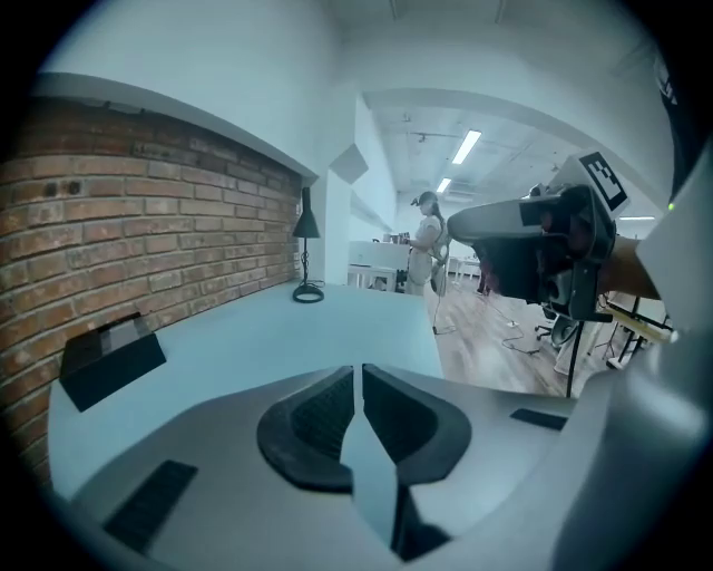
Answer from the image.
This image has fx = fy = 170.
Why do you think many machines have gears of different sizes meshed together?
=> Gears of different sizes trade speed for turning force, or the other way round.
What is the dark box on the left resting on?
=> The pale table.
How far is it from the person located at (426, 241) over to point (293, 286) (meters)?
=> 1.226 metres
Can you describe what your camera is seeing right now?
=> I see my gripper's dark fingers above a pale table by a brick wall, with another hand-held gripper device on the right and someone standing in a bright room behind.
What depth does the camera see the person located at (426, 241) at (meters)?
=> 1.488 metres
How far away does point (355, 423) sit from the point where this was shot (meters)?
=> 0.224 metres
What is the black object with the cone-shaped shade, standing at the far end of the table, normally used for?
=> It is a desk lamp, used to light up a work area.
Estimate how far from the lens point (314, 224) is. I need it in meters.
=> 0.687 metres
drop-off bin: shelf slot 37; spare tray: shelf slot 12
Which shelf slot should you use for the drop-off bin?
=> Shelf slot 37.
